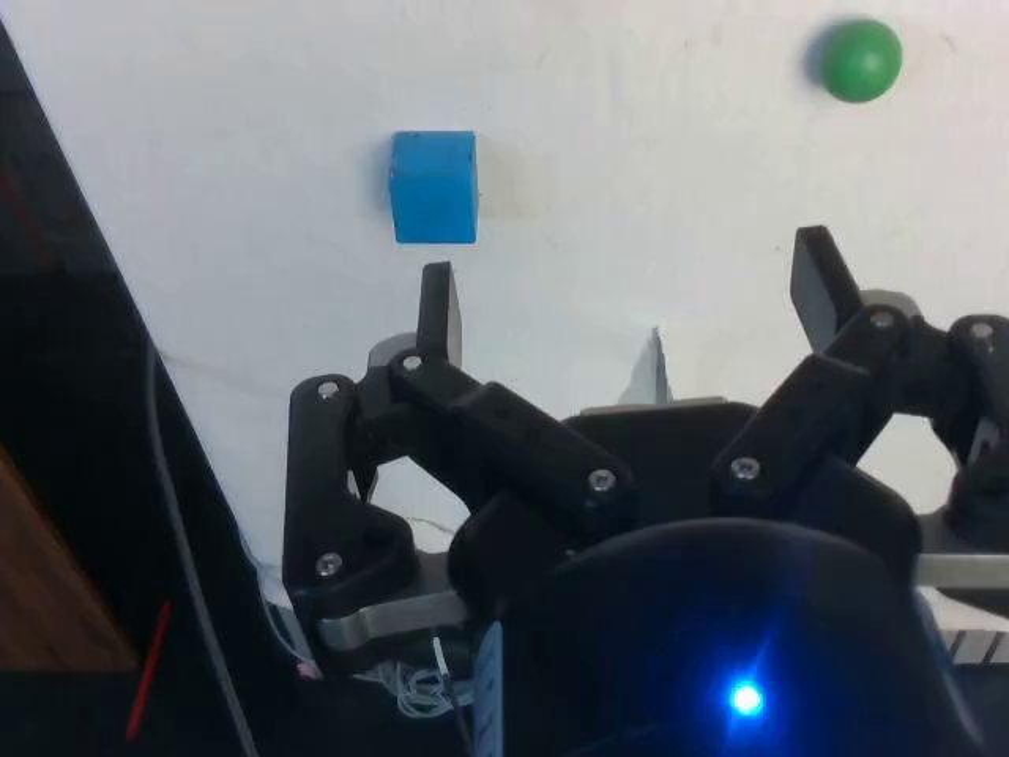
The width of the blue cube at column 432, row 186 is 5.2 cm.
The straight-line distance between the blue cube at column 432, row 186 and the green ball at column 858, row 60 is 24.2 cm.
